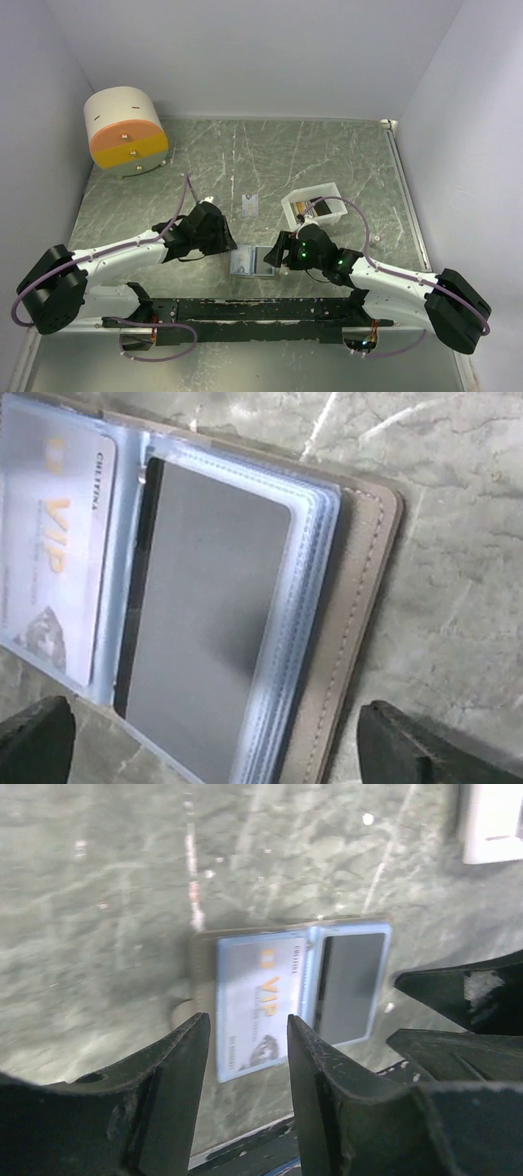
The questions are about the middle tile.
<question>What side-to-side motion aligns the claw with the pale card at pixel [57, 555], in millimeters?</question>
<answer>left: 59 millimeters</answer>
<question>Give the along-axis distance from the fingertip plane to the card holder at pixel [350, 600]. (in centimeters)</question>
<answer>around 2.4 centimeters</answer>
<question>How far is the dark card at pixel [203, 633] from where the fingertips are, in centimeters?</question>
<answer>around 3.0 centimeters</answer>
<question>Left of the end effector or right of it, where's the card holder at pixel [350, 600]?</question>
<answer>right</answer>
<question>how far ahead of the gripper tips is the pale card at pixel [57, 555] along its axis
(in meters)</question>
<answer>around 0.072 meters</answer>
